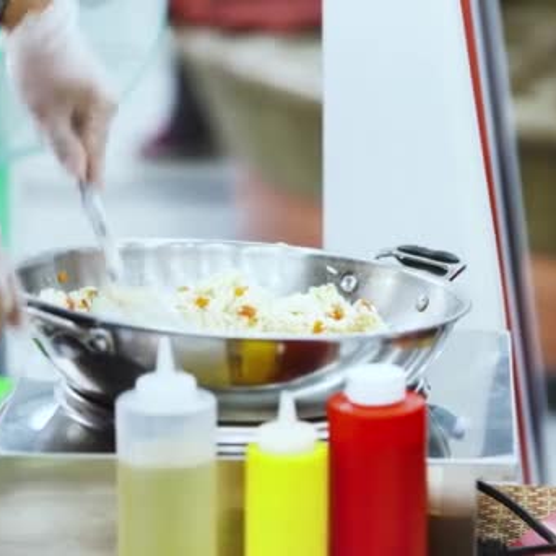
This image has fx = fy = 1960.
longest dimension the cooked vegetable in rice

0.29 meters

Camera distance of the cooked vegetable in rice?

1.64 meters

